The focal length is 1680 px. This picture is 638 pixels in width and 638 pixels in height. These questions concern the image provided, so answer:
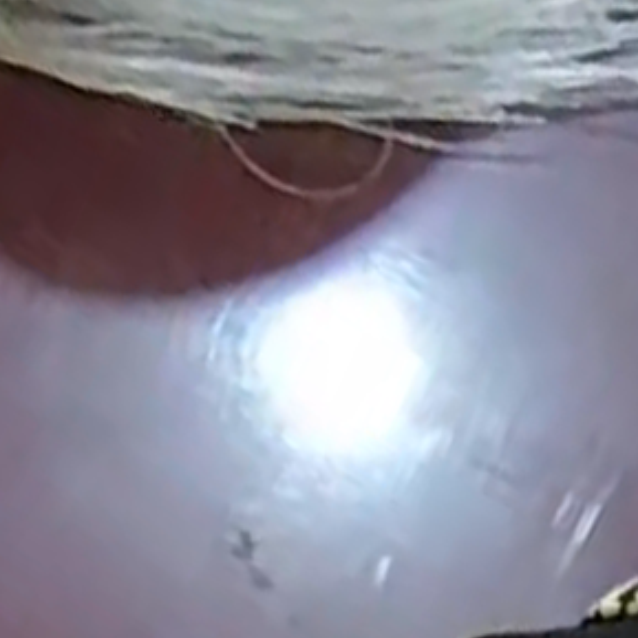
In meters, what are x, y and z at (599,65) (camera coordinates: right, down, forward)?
(0.081, -0.073, 0.481)

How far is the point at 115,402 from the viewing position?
0.450m

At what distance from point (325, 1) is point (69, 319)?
0.403 feet

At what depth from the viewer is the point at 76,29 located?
19.72 inches

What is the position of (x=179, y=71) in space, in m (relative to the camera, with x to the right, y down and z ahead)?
(-0.039, -0.070, 0.491)

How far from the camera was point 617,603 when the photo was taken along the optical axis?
32.4 cm

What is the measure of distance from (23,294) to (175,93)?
0.078 metres

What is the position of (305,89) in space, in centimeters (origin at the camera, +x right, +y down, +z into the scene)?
(-0.3, -6.5, 48.5)

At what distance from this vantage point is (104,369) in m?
0.451

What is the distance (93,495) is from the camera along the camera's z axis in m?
0.444

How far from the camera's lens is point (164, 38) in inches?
19.62

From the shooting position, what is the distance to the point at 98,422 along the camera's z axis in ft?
1.469

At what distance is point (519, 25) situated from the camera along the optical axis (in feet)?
1.605

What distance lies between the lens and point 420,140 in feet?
1.564
